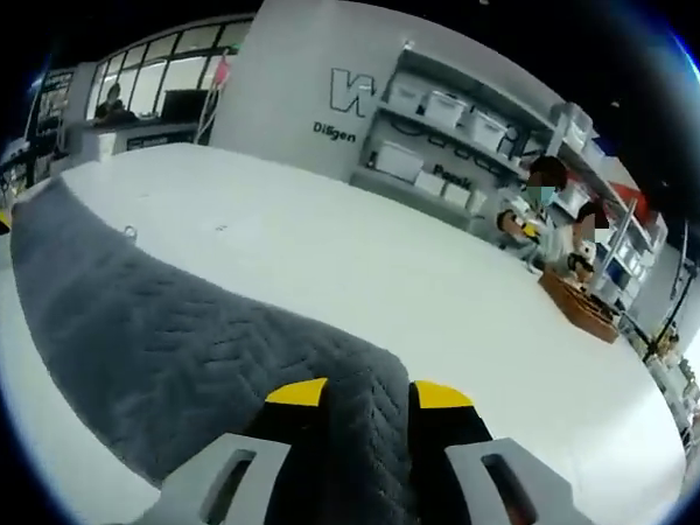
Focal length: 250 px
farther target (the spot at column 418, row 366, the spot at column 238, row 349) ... spot at column 418, row 366
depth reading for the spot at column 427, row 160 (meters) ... 2.2
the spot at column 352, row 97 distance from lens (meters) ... 2.1
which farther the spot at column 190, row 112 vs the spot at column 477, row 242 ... spot at column 190, row 112
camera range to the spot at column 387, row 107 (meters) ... 1.6
